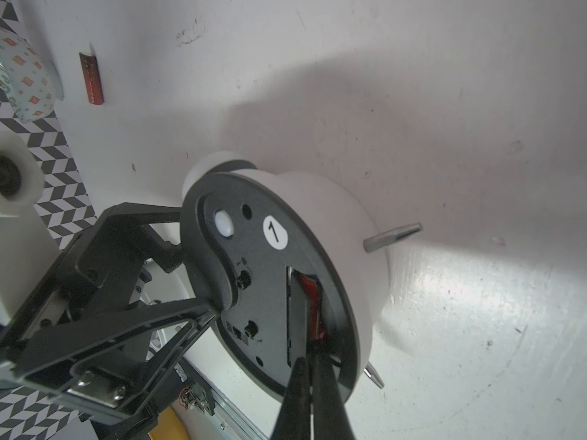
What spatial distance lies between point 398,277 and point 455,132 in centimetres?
6.6

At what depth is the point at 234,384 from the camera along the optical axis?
1.011 feet

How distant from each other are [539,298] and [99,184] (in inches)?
22.63

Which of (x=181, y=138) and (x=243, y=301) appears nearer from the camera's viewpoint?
(x=243, y=301)

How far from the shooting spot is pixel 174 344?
0.148m

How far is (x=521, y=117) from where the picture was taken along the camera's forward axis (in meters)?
0.081

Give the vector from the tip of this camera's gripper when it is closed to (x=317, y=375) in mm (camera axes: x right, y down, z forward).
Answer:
(6, -7, -15)

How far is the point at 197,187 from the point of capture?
111 mm

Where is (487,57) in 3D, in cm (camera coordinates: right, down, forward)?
(6.4, -5.0, 8.3)

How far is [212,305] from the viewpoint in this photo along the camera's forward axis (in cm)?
13.9

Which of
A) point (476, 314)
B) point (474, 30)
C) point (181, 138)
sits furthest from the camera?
point (181, 138)

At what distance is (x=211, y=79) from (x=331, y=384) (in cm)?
18.1

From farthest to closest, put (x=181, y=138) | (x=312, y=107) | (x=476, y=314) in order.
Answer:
(x=181, y=138) → (x=312, y=107) → (x=476, y=314)

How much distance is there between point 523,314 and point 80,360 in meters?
0.203

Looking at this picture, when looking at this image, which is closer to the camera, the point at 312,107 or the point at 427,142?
the point at 427,142

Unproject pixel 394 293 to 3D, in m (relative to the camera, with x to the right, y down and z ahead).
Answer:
(0.052, 0.036, 0.127)

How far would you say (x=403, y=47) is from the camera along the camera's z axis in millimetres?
97

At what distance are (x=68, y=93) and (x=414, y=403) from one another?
21.72 inches

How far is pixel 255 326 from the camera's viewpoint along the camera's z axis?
0.122m

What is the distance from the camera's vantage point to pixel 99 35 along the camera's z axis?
26.4 cm

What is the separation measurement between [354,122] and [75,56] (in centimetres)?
40.0

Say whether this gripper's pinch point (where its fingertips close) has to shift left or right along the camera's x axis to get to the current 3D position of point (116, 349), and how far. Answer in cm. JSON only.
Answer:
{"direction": "left", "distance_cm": 10.4}

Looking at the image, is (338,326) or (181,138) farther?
(181,138)

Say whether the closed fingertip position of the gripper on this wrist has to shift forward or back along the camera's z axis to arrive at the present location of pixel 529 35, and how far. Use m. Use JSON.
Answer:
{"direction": "back", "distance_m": 0.017}

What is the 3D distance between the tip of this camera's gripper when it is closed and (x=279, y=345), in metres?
0.020

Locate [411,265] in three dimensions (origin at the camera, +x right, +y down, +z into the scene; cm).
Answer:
(5.7, 2.1, 11.7)

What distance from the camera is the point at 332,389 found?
0.235ft
